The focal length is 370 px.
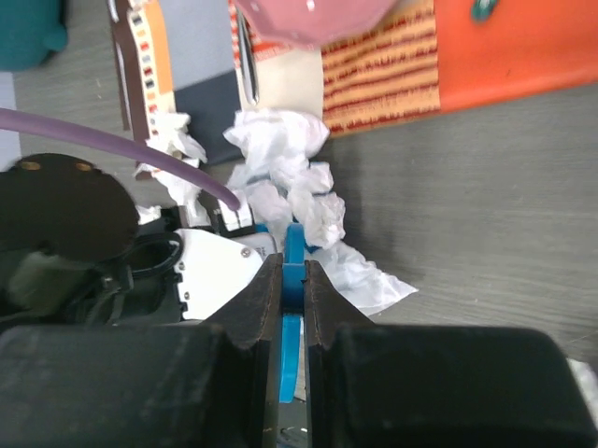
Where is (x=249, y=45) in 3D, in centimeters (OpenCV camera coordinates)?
(-4.6, -16.3, 33.3)

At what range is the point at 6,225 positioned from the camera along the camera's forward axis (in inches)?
5.09

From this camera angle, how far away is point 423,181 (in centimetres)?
27.3

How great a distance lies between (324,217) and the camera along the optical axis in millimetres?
263

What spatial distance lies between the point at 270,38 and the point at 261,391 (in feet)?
0.98

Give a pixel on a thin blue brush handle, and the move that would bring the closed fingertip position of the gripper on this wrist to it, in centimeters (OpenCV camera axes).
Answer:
(294,271), offset (0.1, -0.2, -2.6)

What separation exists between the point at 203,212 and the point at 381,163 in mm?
194

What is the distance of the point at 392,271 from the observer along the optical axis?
11.59 inches

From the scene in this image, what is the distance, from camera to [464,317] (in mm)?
270

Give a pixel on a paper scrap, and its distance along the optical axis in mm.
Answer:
(280, 168), 296 mm

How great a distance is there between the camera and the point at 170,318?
25.1cm

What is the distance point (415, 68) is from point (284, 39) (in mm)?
109

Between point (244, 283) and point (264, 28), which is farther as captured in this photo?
point (264, 28)

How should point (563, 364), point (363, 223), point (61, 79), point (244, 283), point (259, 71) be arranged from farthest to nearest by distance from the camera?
point (61, 79) → point (259, 71) → point (363, 223) → point (244, 283) → point (563, 364)

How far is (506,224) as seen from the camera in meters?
0.25

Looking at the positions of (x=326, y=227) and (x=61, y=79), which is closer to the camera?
(x=326, y=227)

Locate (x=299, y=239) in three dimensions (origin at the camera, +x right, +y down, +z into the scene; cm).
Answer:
(0.0, 0.6, 14.3)

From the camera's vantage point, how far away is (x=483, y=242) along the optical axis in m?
0.26

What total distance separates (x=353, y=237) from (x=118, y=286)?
18.1 cm
